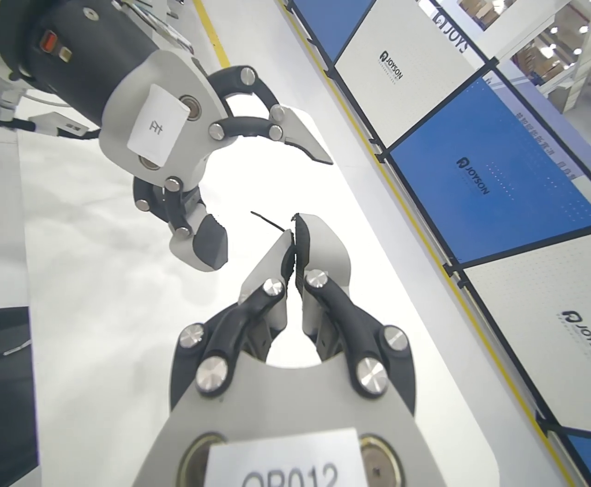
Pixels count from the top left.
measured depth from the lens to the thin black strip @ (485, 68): 158.2 centimetres
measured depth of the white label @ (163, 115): 11.1 centimetres
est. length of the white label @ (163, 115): 3.7 centimetres
